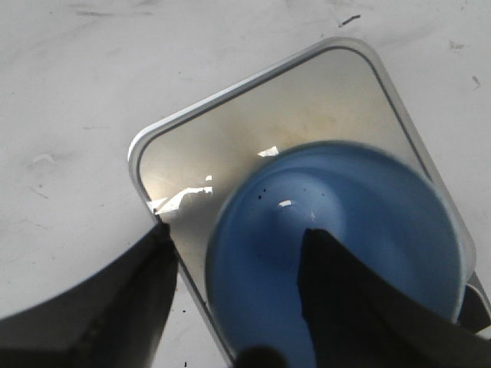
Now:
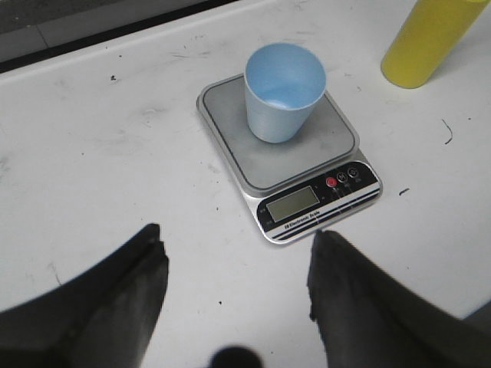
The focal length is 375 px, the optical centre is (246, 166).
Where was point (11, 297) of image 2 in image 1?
out of view
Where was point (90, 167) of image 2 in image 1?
out of view
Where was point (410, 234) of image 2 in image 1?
out of view
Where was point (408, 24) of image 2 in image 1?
out of view
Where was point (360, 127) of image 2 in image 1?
[468, 177]
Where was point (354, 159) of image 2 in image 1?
hidden
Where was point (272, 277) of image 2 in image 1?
out of view
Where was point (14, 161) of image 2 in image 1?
out of view
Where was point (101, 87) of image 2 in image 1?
out of view
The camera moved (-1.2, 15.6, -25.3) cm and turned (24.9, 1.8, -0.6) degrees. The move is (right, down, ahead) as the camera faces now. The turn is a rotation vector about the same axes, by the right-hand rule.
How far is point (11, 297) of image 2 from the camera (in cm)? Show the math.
Match in image 1: out of view, so can't triangulate
Estimated depth ≈ 35.3 cm
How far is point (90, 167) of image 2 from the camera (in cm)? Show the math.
Match in image 1: out of view, so can't triangulate
Estimated depth ≈ 41.7 cm
